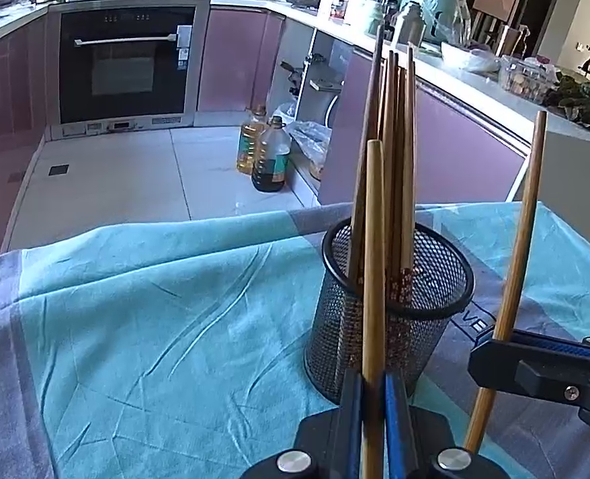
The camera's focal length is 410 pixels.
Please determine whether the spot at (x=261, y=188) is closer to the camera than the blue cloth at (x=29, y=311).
no

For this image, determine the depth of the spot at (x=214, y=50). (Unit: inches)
The depth is 85.1 in.

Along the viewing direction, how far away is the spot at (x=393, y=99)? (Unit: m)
0.244 m.

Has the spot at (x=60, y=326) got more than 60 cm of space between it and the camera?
no

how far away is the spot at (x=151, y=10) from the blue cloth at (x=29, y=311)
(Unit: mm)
The distance is about 2176 mm.

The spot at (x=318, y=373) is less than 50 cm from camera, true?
yes

